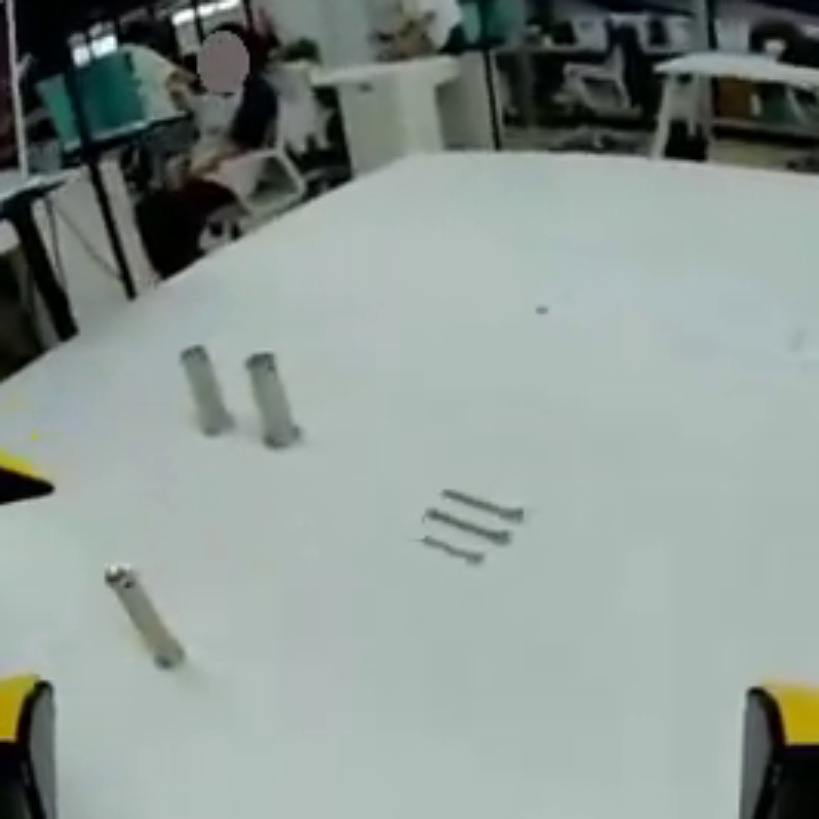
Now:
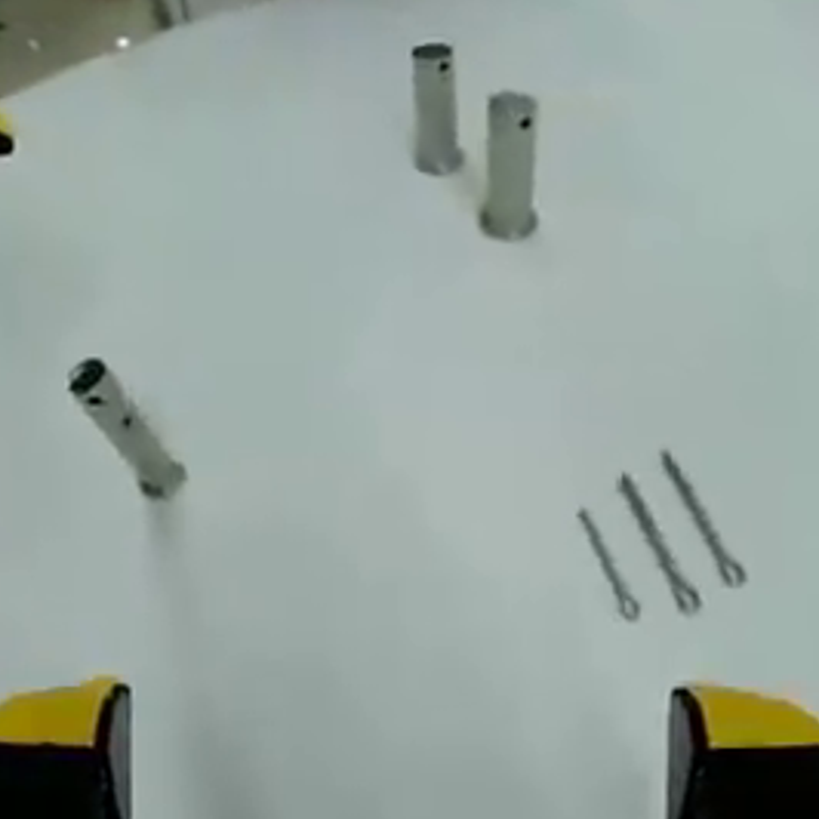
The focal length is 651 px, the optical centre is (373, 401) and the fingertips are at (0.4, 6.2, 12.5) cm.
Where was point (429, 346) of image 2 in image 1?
[280, 515]
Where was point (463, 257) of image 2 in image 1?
[266, 468]
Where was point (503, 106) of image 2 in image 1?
[256, 363]
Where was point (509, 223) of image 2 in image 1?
[285, 436]
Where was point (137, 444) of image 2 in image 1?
[151, 623]
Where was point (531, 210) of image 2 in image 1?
[294, 425]
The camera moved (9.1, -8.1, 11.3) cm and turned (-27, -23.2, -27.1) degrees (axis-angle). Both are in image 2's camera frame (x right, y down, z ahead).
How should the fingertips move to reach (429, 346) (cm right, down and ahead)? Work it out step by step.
Match in image 1: (280, 515)
Lens distortion: small
Corrected for the turn = (280, 515) rotated by (27, 23.2, 27.1) degrees = (577, 215)
Parallax in x = 577 - 429 = 148 px
Pixels from centre = 577 - 373 = 204 px
Depth = (focal length × move right - pixels from centre × move ahead) / parallax = (651 × 9.1 - 204 × 11.3) / 148 = (5924.1 - 2305.2) / 148 = 3618.9 / 148 = 24.5 cm
Right of the camera = (x - centre x) × depth / focal length = (429 - 373) × 24.5 / 651 = 2.1 cm
Down from the camera = (y - centre y) × depth / focal length = (346 - 401) × 24.5 / 651 = -2.1 cm
From the fingertips = (right, down, depth) - fingertips = (2.1, -2.1, 24.5) - (0.4, 6.2, 12.5) = (1.7, -8.3, 12.0) cm
If I closed now, would that point be between the fingertips? no
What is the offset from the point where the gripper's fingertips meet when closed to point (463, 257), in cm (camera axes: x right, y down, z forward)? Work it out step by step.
Match in image 1: (266, 468)
Lens distortion: small
Corrected for the turn = (266, 468) rotated by (27, 23.2, 27.1) degrees = (589, 160)
Parallax in x = 589 - 463 = 126 px
Pixels from centre = 589 - 373 = 216 px
Depth = (focal length × move right - pixels from centre × move ahead) / parallax = (651 × 9.1 - 216 × 11.3) / 126 = (5924.1 - 2440.8) / 126 = 3483.3 / 126 = 27.6 cm
Right of the camera ≈ 3.9 cm
Down from the camera ≈ -6.3 cm
From the fingertips = (right, down, depth) - fingertips = (3.9, -6.3, 27.6) - (0.4, 6.2, 12.5) = (3.5, -12.5, 15.1) cm
If I closed now, would that point be between the fingertips? no
